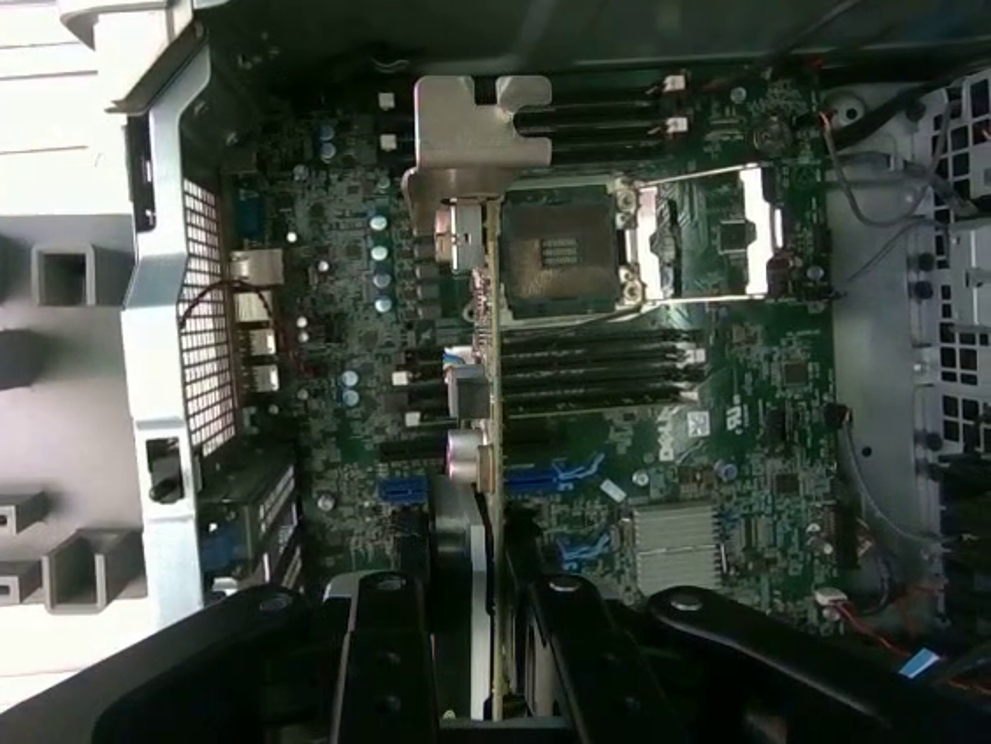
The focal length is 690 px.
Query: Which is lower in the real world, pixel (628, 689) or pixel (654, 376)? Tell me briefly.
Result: It's pixel (654, 376).
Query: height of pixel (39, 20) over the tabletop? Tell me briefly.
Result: It's 0 inches up.
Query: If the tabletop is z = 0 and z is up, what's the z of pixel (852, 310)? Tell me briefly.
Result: Its height is 0 inches.
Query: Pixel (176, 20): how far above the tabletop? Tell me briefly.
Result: Its height is 6 inches.
